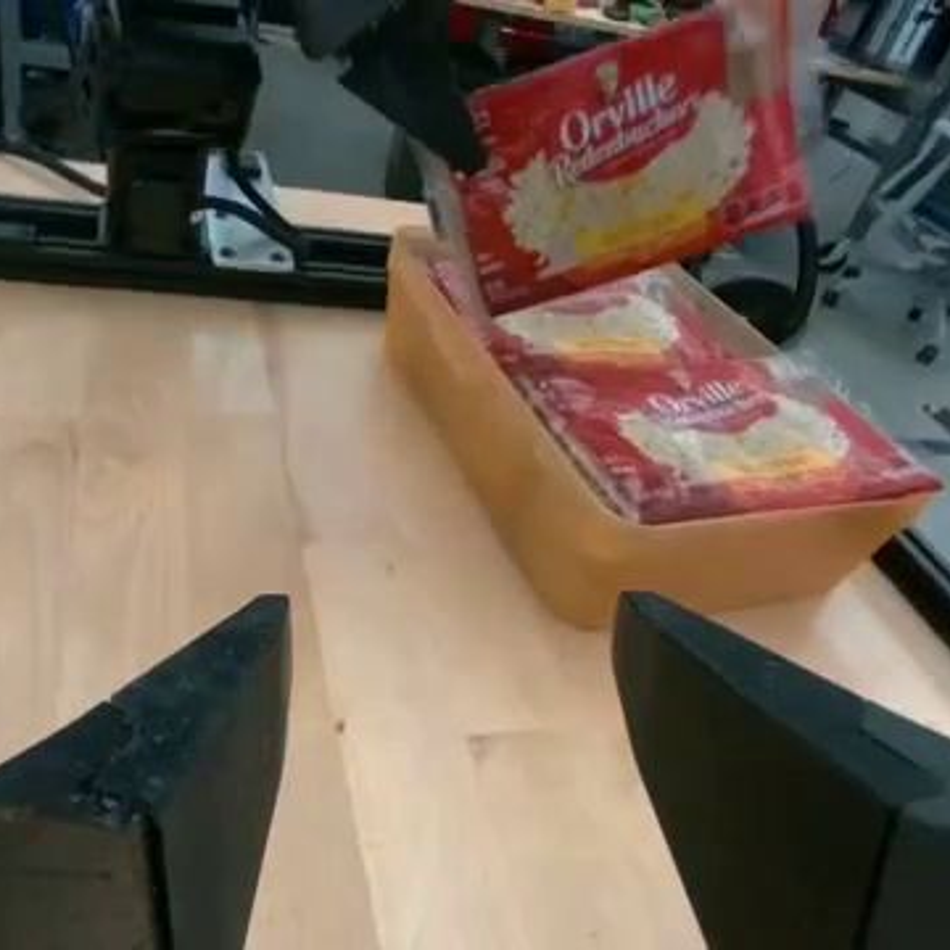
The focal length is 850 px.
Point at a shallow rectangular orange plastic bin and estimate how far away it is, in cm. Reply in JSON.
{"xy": [579, 539], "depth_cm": 32.9}
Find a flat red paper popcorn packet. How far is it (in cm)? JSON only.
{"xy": [629, 151], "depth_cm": 36.4}
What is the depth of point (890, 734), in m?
0.067
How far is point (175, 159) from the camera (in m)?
0.465
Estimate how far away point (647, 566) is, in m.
0.330
